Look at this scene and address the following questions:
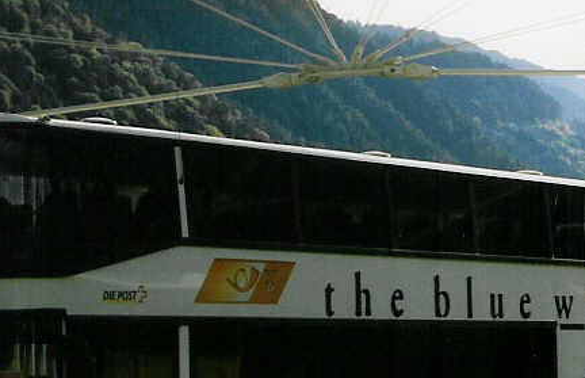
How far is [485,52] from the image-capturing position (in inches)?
733

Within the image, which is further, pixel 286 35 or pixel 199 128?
pixel 286 35

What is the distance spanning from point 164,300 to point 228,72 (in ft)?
19.7

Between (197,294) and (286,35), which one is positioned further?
(286,35)

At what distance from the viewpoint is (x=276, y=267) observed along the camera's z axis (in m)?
14.3

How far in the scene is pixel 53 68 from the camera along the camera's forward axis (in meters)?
17.4

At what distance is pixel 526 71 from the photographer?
17621 mm

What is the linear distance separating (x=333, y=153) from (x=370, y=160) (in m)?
0.42

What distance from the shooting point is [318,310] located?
14.6m

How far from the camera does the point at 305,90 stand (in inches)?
769

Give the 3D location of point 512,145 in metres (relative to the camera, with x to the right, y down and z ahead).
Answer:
(2.25, -0.44, 17.97)

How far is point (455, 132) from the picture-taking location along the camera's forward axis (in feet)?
59.7

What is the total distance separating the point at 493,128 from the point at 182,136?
17.8ft

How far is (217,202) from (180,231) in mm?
474

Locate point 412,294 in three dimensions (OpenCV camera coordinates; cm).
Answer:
(106, 94, 1554)

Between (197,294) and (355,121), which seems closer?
(197,294)

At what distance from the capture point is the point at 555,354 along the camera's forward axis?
17.3 meters

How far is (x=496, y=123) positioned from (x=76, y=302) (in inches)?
275

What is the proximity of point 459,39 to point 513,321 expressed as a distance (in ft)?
9.20

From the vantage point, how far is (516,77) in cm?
1842

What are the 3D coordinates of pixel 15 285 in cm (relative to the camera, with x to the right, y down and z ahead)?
(-196, 68, 1235)
